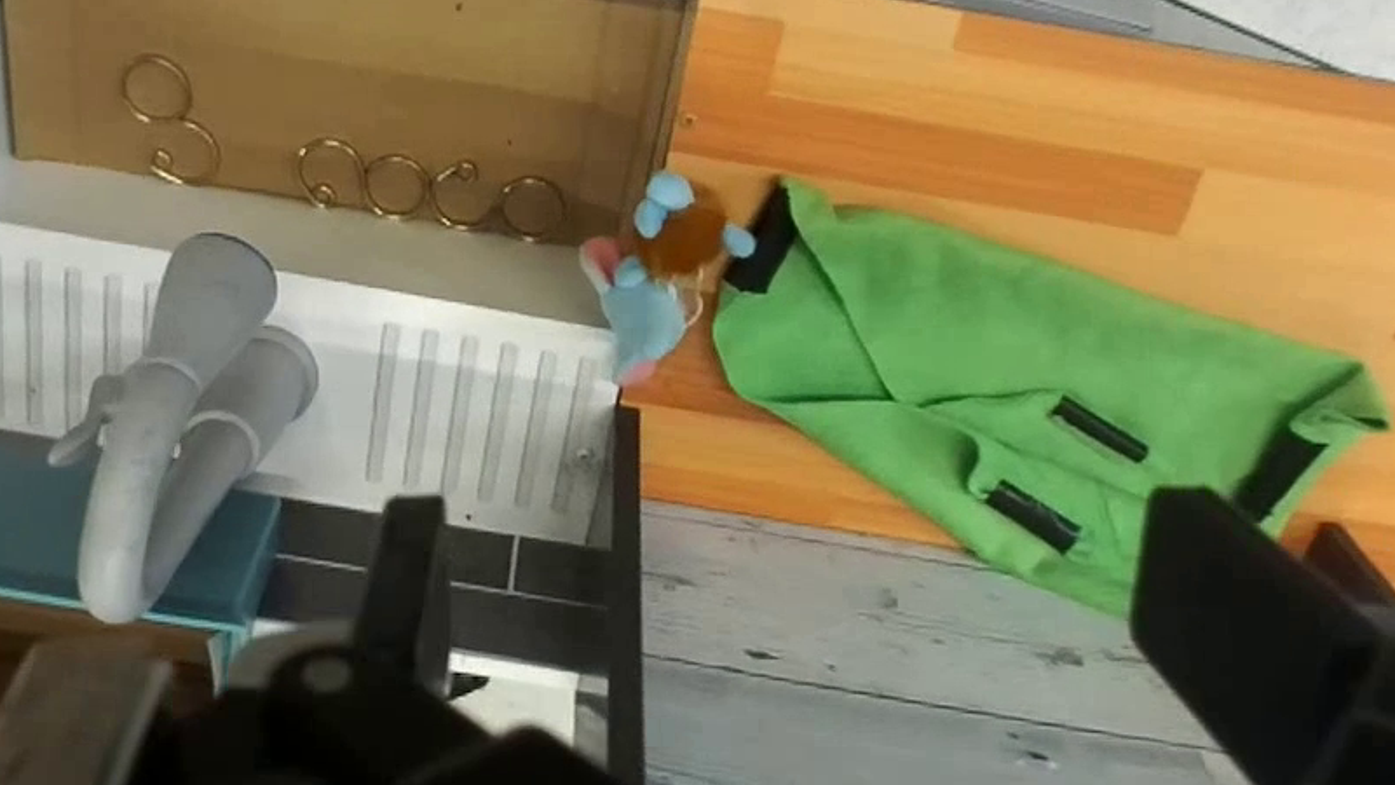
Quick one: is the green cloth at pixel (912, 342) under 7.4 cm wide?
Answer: No
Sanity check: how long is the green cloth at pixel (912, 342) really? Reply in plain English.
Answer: The estimated length of the green cloth at pixel (912, 342) is 27.4 cm.
